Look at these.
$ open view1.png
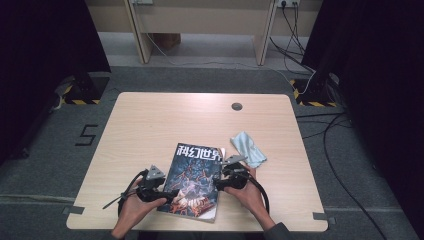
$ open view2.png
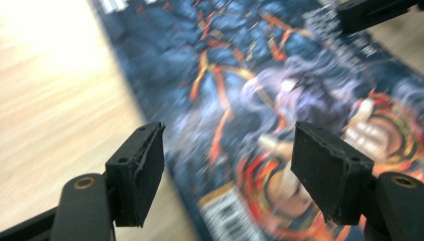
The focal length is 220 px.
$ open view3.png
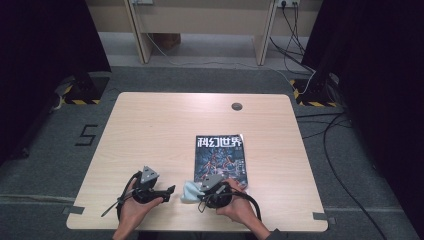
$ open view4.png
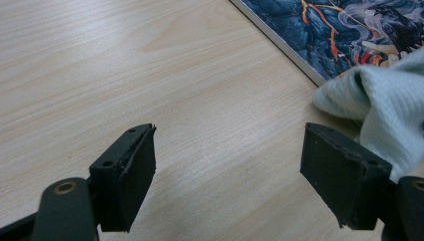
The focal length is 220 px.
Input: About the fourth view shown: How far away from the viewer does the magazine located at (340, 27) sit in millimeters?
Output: About 178 mm.
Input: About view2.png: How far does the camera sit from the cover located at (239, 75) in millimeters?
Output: Looks like 151 mm.
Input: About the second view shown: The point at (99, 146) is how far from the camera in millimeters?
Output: It's 125 mm away.
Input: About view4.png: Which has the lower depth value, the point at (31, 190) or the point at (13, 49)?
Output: Pretty sure it's the point at (31, 190).
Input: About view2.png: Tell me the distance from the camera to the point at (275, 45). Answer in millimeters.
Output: Maybe 162 mm.
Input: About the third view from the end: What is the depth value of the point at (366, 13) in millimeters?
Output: Estimated at 155 mm.
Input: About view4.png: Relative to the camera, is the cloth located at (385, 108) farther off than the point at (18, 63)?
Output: No.
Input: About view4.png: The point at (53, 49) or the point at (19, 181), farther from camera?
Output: Farther: the point at (53, 49)
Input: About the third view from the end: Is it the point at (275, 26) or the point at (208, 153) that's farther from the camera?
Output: It's the point at (275, 26).
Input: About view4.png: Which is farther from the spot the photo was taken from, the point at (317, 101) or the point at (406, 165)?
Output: That's the point at (317, 101).
